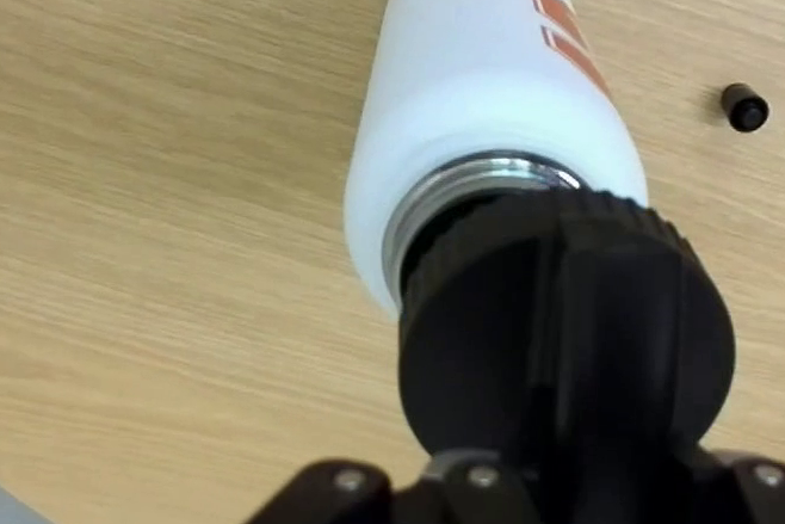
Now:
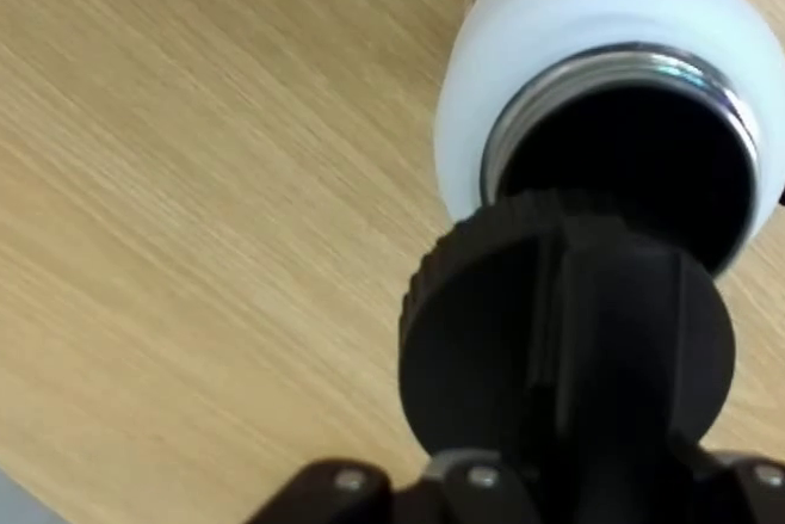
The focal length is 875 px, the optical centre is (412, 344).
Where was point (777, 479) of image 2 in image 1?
on the gripper
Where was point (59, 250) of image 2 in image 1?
[163, 410]
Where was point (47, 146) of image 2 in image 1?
[119, 334]
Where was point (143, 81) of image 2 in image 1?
[169, 254]
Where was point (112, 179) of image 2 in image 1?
[179, 339]
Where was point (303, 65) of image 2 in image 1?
[285, 188]
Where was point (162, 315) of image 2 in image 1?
[266, 429]
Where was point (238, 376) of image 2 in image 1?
[347, 454]
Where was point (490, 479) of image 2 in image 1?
on the gripper
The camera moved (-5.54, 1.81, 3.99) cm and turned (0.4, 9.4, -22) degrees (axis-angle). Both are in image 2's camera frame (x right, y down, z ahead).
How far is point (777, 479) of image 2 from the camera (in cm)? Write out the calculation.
Match in image 1: it moves with the camera, so can't triangulate
Estimated depth: about 12.6 cm
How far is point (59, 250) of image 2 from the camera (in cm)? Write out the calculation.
Match in image 1: (163, 410)
Lens distortion: small
Without the rotation = (163, 410) rotated by (-0.4, -9.4, 22) degrees = (-6, 288)
Disparity in x = -6 - 59 = -65 px
Pixels from centre = -6 - 412 = -418 px
Depth = (focal length * move right - pixels from centre * move ahead) / disparity = (875 * (-5.54) - (-418) * 3.99) / (-65) = (-4847.5 - (-1667.82)) / (-65) = -3179.68 / (-65) = 48.9 cm
